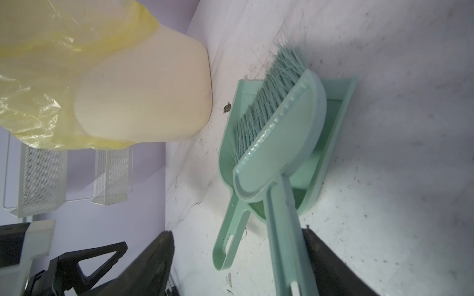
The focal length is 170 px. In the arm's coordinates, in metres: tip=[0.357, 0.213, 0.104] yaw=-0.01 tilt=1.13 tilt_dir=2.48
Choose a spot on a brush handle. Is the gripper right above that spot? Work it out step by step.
Brush handle: at (284, 243)
Spot straight below the gripper: (321, 213)
Error right in the picture ≈ 0.021 m (measured parallel to the ground, though from here the point appears left of the landing spot)
Error up in the picture ≈ 0.000 m
Picture right, in the arm's axes = (cos(yaw), sin(yaw)) = (cos(-0.01), sin(-0.01)) = (1.000, -0.010)
Picture up, in the arm's axes = (-sin(yaw), cos(yaw)) = (0.010, 1.000)
Move = error right × picture right + error up × picture up = 0.021 × (1.000, -0.010) + 0.000 × (0.010, 1.000) = (0.021, 0.000) m
New position = tip + move = (0.357, 0.213) + (0.021, 0.000) = (0.378, 0.213) m
Distance to move = √(0.021² + 0.000²) = 0.021 m
Lined up (within 0.02 m)? 0.021 ≥ 0.02, so no
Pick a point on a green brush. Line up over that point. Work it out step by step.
Green brush: at (282, 120)
Spot straight below the gripper: (321, 213)
Error right in the picture ≈ -0.010 m
Error up in the picture ≈ 0.073 m
Picture right, in the arm's axes = (cos(yaw), sin(yaw)) = (cos(-0.01), sin(-0.01)) = (1.000, -0.010)
Picture up, in the arm's axes = (-sin(yaw), cos(yaw)) = (0.010, 1.000)
Move = error right × picture right + error up × picture up = -0.010 × (1.000, -0.010) + 0.073 × (0.010, 1.000) = (-0.009, 0.073) m
New position = tip + move = (0.357, 0.213) + (-0.009, 0.073) = (0.348, 0.286) m
Distance to move = √((-0.009)² + 0.073²) = 0.074 m
Lined up before moving (within 0.02 m)? 0.074 ≥ 0.02, so no
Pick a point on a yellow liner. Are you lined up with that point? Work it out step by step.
Yellow liner: at (47, 84)
Spot straight below the gripper: (321, 213)
Error right in the picture ≈ -0.179 m
Error up in the picture ≈ 0.124 m
Picture right, in the arm's axes = (cos(yaw), sin(yaw)) = (cos(-0.01), sin(-0.01)) = (1.000, -0.010)
Picture up, in the arm's axes = (-sin(yaw), cos(yaw)) = (0.010, 1.000)
Move = error right × picture right + error up × picture up = -0.179 × (1.000, -0.010) + 0.124 × (0.010, 1.000) = (-0.178, 0.126) m
New position = tip + move = (0.357, 0.213) + (-0.178, 0.126) = (0.179, 0.339) m
Distance to move = √((-0.178)² + 0.126²) = 0.218 m
Lined up (within 0.02 m)? 0.218 ≥ 0.02, so no
